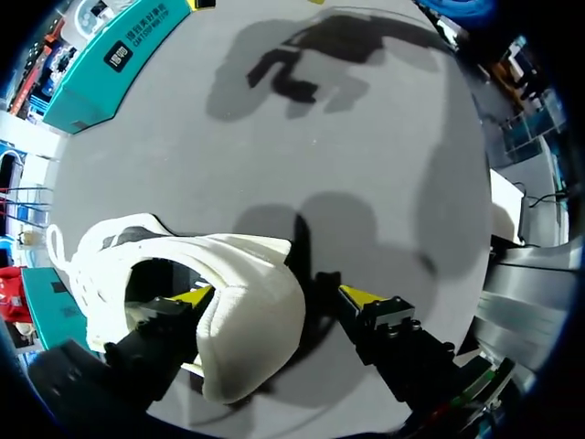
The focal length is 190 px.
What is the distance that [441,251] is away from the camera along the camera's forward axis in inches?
5.89

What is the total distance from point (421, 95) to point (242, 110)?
0.225 meters

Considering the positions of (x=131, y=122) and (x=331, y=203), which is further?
(x=131, y=122)

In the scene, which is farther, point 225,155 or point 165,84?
point 165,84

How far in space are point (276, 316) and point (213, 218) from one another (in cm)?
12.6

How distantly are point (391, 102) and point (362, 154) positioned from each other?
0.085 metres

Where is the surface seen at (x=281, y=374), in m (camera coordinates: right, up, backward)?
(-0.003, -0.168, -0.157)

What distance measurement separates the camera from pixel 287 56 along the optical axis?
0.185 meters

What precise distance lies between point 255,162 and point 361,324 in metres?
0.157

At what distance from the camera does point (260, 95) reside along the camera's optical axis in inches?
7.20

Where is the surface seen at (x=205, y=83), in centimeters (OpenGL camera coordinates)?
(-10.4, 17.6, -19.4)

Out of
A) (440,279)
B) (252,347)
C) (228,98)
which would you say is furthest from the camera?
(228,98)

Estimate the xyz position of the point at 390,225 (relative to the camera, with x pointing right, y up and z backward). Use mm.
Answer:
(97, -7, -159)

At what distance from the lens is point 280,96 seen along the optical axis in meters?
0.180

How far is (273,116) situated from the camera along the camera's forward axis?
0.179 m

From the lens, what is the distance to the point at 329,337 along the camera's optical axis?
0.513 feet

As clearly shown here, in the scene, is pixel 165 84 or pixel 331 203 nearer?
pixel 331 203

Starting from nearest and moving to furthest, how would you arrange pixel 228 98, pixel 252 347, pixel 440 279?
pixel 252 347, pixel 440 279, pixel 228 98

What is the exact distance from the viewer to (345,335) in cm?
15.5

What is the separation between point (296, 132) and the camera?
0.175 m

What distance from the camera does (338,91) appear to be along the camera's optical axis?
0.174 metres

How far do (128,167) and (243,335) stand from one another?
267 millimetres

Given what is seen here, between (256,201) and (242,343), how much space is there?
130 millimetres
